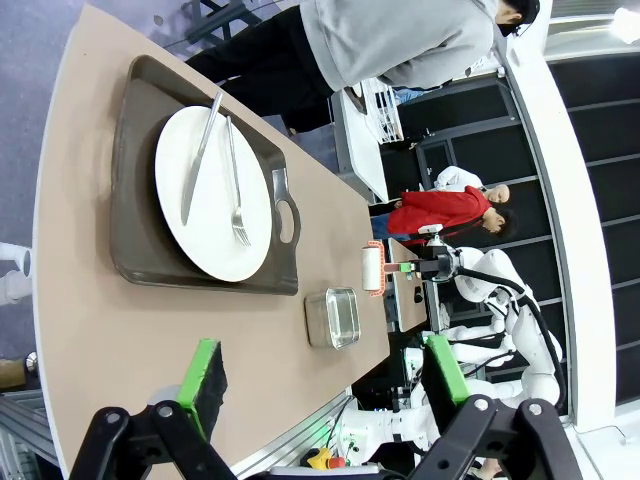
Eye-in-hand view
In this picture, how far from the camera is the surface at (499, 127), in m? Leave out the unit. 4.37
In this picture, how far from the camera is the surface at (166, 191), in m? Leave out the unit. 0.40
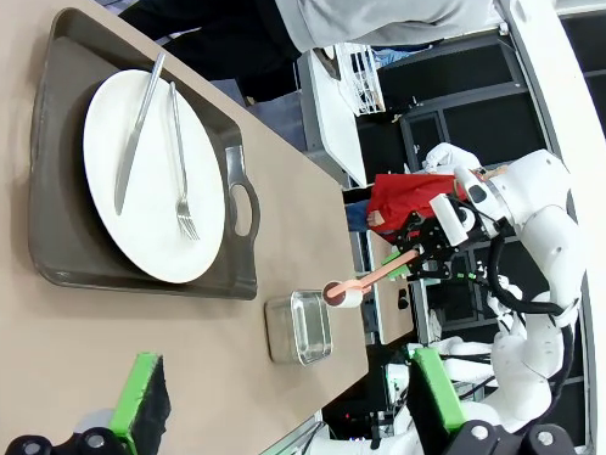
In this picture, how far from the camera is the surface at (332, 125), in m? Leave out the unit. 1.51
In this picture, how far from the camera is the surface at (262, 397), in m? Leave out the unit. 0.65
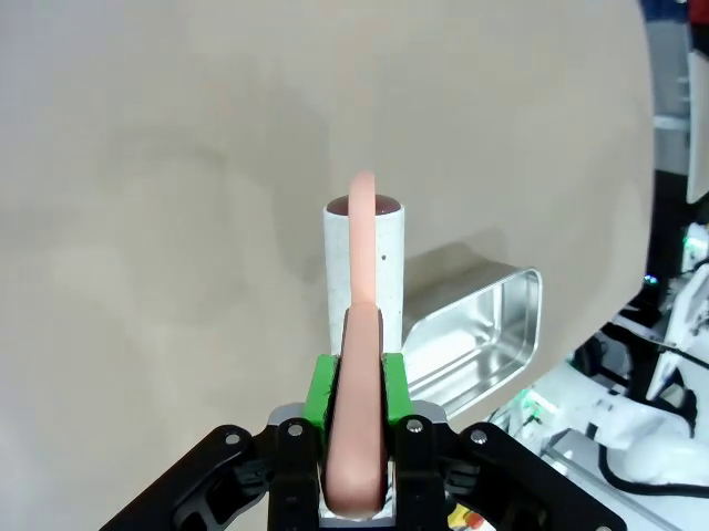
In this picture, how far from the camera is the surface at (112, 413), in m? Leave out the unit. 0.27
In this picture, how far from the camera is the surface at (146, 309), in m? Leave out the unit. 0.27
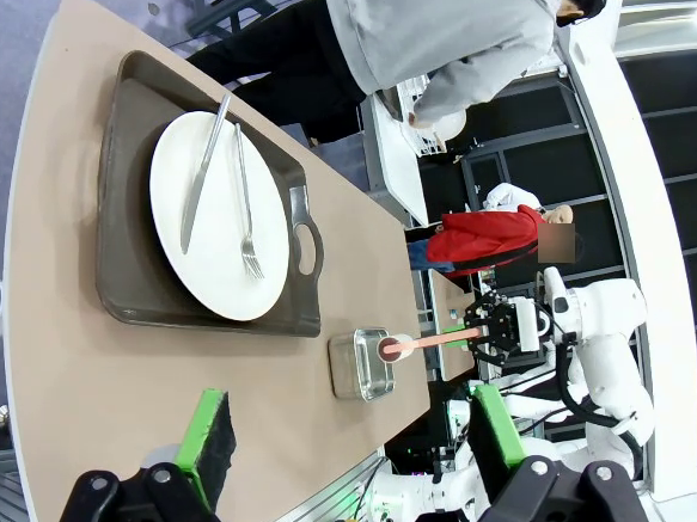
In this picture, how far from the camera is the surface at (337, 281), in m? Leave out the unit. 0.81
In this picture, how far from the camera is the surface at (656, 47), in m? Leave out the unit. 3.63
